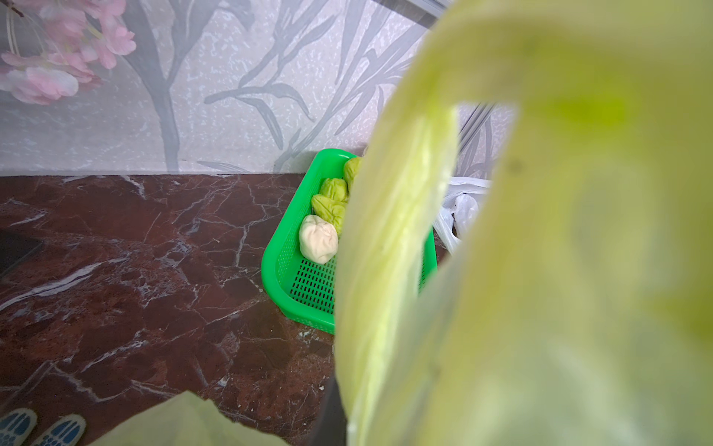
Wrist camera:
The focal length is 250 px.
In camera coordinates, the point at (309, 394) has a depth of 33 centimeters.
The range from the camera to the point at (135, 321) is 31 centimeters.
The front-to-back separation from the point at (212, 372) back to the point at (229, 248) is 11 centimeters.
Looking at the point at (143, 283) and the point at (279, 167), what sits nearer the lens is the point at (143, 283).
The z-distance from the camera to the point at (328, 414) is 7 centimeters.
